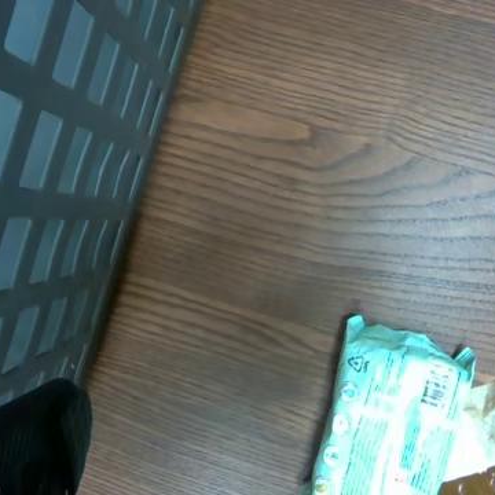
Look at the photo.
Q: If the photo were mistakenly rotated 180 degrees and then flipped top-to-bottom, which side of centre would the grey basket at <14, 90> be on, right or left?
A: right
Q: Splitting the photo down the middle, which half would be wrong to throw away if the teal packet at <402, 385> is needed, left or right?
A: right
